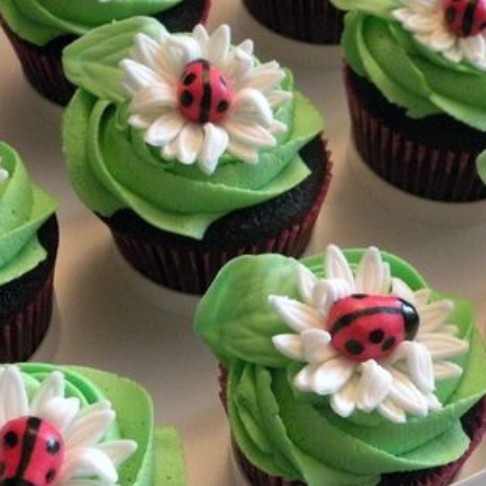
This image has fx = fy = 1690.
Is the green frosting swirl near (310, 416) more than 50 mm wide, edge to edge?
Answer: yes
